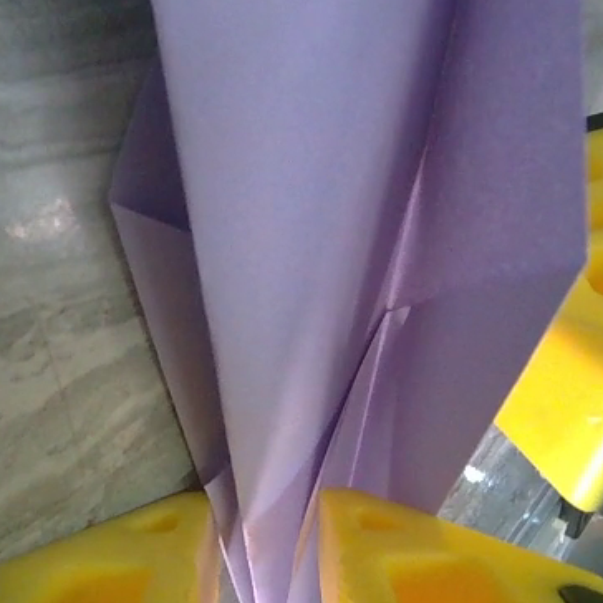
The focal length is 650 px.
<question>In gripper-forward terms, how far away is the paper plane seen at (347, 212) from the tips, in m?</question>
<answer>About 0.009m</answer>
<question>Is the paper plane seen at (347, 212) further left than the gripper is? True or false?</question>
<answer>False</answer>
